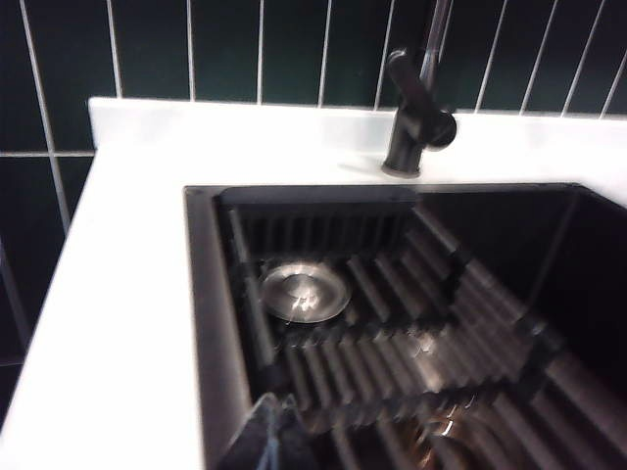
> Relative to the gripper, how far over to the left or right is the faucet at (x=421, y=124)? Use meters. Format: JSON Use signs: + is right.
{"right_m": 0.107}
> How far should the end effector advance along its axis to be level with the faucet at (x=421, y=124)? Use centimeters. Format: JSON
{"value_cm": 38.8}
